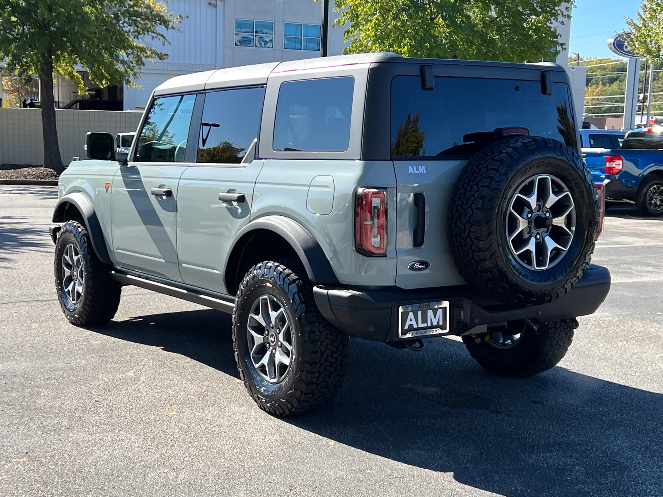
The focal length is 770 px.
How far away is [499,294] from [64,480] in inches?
90.3

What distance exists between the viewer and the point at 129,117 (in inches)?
1095

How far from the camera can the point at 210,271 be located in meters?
5.05

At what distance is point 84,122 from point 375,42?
11.5 metres

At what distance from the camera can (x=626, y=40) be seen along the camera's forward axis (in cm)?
3312

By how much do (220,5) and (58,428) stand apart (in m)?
42.6

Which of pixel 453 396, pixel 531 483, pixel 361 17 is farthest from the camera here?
pixel 361 17

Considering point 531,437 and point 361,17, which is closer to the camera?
point 531,437

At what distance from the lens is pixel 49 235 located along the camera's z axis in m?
11.9

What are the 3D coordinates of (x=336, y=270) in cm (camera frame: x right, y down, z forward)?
(3, 12, 407)

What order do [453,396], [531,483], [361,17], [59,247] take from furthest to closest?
[361,17] > [59,247] > [453,396] > [531,483]

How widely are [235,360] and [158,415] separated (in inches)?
28.6

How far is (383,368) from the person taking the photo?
5.49 meters

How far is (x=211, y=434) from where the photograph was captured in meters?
4.13

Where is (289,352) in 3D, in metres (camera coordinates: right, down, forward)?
(-0.24, 0.59, 4.37)

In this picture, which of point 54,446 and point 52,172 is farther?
point 52,172

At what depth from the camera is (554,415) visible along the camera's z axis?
179 inches

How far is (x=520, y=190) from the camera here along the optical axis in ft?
13.0

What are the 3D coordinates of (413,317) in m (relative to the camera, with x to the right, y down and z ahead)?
(0.42, 0.36, 3.95)

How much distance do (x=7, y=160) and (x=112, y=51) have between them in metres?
6.20

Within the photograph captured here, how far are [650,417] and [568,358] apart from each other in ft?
4.25

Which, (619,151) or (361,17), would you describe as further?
(361,17)

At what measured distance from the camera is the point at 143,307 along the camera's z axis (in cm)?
738
